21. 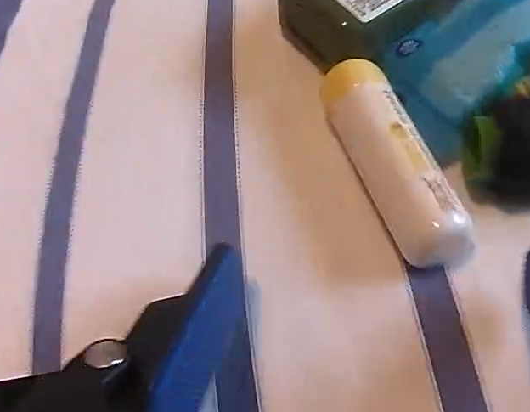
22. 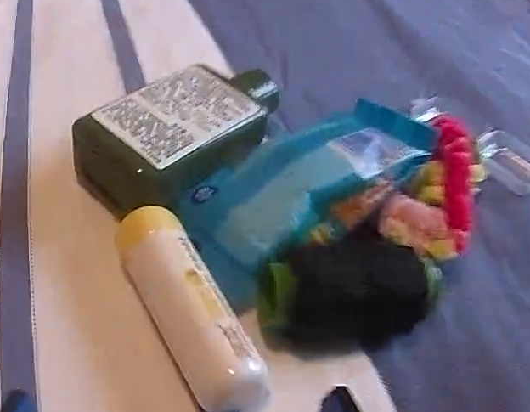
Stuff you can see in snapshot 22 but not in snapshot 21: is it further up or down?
up

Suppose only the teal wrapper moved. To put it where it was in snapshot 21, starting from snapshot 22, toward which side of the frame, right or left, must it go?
right

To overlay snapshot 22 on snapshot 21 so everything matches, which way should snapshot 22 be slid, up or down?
up

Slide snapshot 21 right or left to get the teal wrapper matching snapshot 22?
left

